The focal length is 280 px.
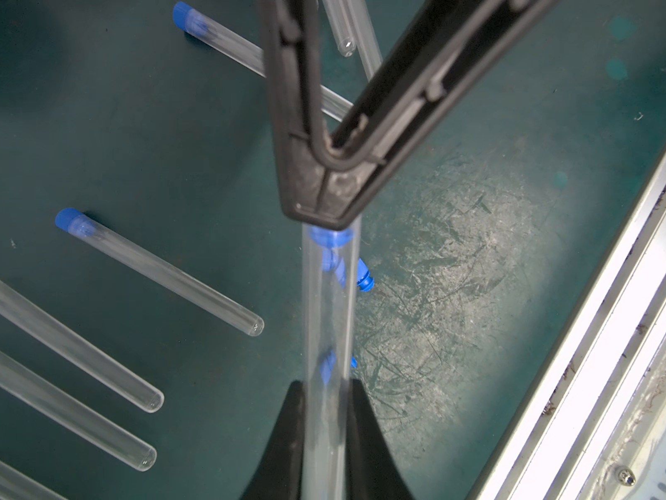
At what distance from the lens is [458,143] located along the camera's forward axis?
20.1cm

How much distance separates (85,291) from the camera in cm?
19.5

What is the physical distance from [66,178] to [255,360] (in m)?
0.182

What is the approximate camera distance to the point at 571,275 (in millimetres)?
205

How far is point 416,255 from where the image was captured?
201mm

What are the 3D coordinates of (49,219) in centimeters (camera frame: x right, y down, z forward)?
(-20.3, -2.1, 19.4)

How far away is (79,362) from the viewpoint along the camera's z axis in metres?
0.195

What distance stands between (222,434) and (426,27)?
9.38 inches

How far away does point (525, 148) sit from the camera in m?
0.202

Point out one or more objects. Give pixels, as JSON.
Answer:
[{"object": "clear test tube", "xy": [327, 330]}]

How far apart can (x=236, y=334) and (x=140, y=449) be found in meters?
0.102

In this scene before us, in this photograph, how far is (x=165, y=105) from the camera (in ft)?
0.641

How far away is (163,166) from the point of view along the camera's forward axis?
7.71 inches

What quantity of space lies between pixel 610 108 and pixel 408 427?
10.16 inches

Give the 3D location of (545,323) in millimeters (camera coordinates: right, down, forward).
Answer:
(153, 49, 206)
